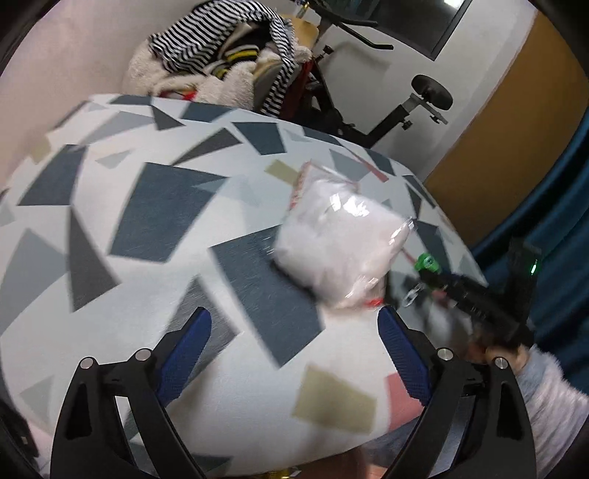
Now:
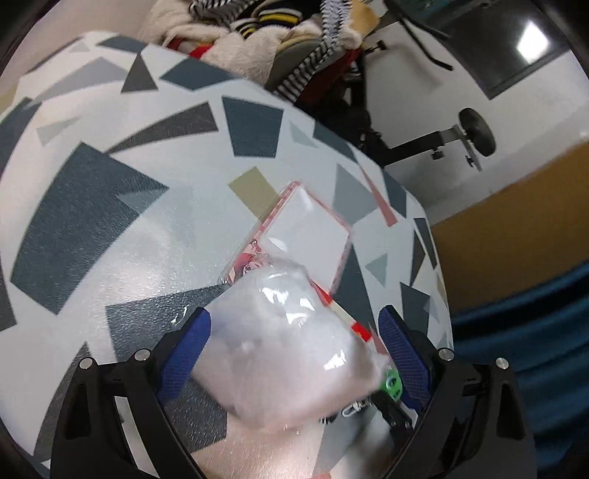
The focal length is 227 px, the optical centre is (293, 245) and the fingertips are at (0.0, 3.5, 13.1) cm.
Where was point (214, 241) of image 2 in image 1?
[271, 201]
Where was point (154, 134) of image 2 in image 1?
[200, 150]
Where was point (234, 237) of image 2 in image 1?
[282, 197]
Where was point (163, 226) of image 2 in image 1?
[234, 198]
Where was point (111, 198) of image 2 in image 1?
[189, 188]
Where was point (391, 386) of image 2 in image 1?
[430, 264]
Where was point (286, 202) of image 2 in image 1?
[307, 173]
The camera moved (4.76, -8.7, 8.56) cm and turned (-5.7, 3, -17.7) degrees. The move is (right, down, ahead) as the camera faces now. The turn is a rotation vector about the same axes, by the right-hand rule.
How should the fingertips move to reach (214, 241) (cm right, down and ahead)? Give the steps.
Match in image 1: (271, 201)
Lens distortion: small
Without the rotation = (271, 201) rotated by (5.7, -3, 17.7) degrees = (277, 170)
Disparity in y = 170 − 241 = -71 px
Pixels from centre = 170 − 245 = -75 px
Depth = (focal length × move down − pixels from centre × move ahead) / disparity = (227 × (-8.7) − (-75) × 8.56) / (-71) = (-1974.9 − (-642)) / (-71) = -1332.9 / (-71) = 18.8 cm
Right of the camera ≈ -6.8 cm
Down from the camera ≈ -0.3 cm
Offset = (right, down, depth) − fingertips = (-6.8, -0.3, 18.8) − (0.0, 3.5, 13.1) = (-6.8, -3.8, 5.7) cm
Between the fingers? no
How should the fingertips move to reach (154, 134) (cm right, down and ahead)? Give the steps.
Match in image 1: (200, 150)
Lens distortion: too large to triangulate
Estimated depth ≈ 18.4 cm
Right of the camera ≈ -14.5 cm
Down from the camera ≈ -11.6 cm
Offset = (right, down, depth) − fingertips = (-14.5, -11.6, 18.4) − (0.0, 3.5, 13.1) = (-14.5, -15.1, 5.3) cm
Between the fingers? no
